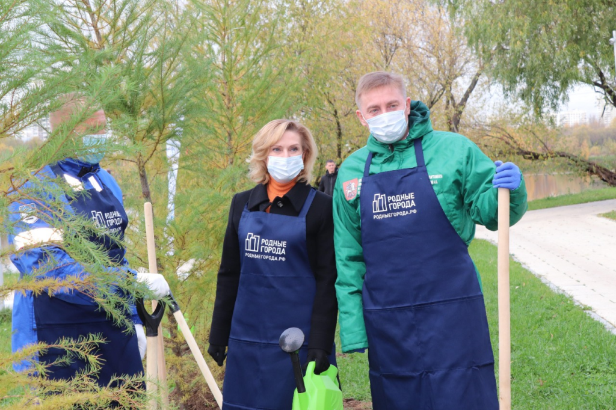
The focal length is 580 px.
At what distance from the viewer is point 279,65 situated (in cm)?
600

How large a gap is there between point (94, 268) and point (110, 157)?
185cm

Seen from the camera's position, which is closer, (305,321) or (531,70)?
(305,321)

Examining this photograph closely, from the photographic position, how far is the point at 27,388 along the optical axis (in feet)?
6.25

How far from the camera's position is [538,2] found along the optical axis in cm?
1623

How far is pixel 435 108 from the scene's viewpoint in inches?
725

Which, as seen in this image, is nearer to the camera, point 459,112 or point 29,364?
point 29,364

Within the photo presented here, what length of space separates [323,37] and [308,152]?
11.5m

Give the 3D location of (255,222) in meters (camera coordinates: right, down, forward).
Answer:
(-0.26, 0.09, 2.85)

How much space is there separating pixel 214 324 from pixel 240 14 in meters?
3.11

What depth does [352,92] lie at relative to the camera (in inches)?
579

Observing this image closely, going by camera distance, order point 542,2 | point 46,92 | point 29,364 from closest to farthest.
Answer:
point 46,92
point 29,364
point 542,2

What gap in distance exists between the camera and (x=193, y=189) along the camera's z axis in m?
4.44

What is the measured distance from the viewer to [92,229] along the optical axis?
181 centimetres

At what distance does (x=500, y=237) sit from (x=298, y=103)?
4686mm

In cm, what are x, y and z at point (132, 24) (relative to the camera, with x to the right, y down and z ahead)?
(-113, -116, 371)

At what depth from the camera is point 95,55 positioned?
2117 mm

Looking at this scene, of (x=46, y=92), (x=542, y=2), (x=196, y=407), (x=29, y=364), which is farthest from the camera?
(x=542, y=2)

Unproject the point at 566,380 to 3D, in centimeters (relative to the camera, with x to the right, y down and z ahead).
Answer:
(205, 140, 459)

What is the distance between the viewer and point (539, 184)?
2789 cm

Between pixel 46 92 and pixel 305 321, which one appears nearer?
pixel 46 92

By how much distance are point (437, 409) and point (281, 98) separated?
3321mm

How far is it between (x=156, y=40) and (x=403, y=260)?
7.75 feet
